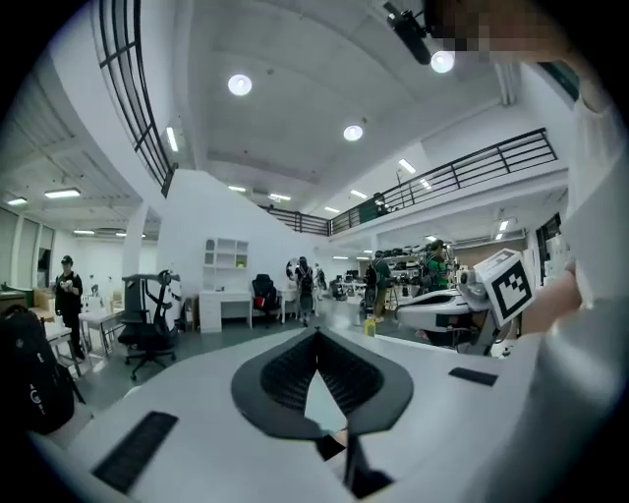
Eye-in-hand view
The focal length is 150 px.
Input: Length of the straight line joining the spot at (207, 232) and the spot at (188, 304)? I need it in metres. Return JSON.
Output: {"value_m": 1.57}
Input: What depth does the camera see the spot at (305, 272) at? I need it in metres. Return JSON.
Output: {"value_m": 3.38}
Input: Where along the depth axis is the spot at (207, 232), counting from the camera? I need it in metres. Return JSON.
Output: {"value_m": 2.88}
Input: How far is it from the spot at (254, 256) over to the spot at (217, 296)? I need it in metres. Return JSON.
Output: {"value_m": 1.25}
Input: How far is the spot at (239, 214) away from the spot at (305, 272)? I need it in metres. Return JSON.
Output: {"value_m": 2.14}
Input: Taking the spot at (217, 296) as the closer one, how much farther is the spot at (196, 143)? I need it in metres. Return JSON.
Output: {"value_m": 0.91}
Input: The spot at (254, 256) — depth? I need it in metres. Return JSON.
Output: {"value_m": 3.41}
